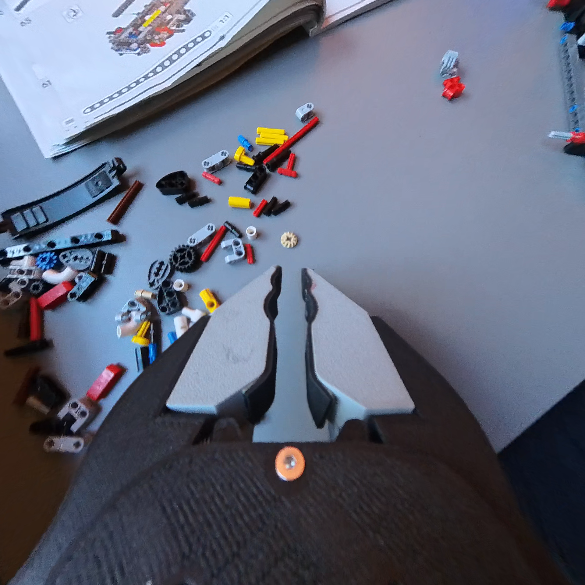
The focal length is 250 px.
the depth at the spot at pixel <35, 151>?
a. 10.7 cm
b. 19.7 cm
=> b.
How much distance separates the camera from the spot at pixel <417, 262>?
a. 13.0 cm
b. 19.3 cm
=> b.
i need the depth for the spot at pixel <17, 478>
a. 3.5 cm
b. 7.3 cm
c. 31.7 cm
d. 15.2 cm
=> d.
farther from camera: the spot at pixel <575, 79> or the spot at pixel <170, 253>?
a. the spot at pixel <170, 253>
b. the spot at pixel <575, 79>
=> b.
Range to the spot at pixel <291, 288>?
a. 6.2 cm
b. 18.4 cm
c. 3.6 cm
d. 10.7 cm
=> b.
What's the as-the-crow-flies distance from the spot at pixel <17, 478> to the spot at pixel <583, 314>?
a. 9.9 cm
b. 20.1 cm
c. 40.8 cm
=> c.
